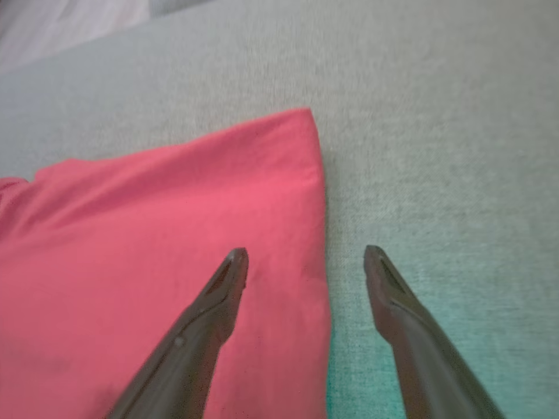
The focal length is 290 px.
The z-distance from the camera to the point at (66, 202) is 17 centimetres.
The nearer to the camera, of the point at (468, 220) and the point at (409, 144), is the point at (468, 220).
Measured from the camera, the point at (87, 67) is 30 centimetres away.
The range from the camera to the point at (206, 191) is 16 centimetres.
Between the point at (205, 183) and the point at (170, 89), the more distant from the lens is the point at (170, 89).
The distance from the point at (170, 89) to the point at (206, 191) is 11 centimetres.
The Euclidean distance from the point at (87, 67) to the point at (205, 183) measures 24 centimetres.
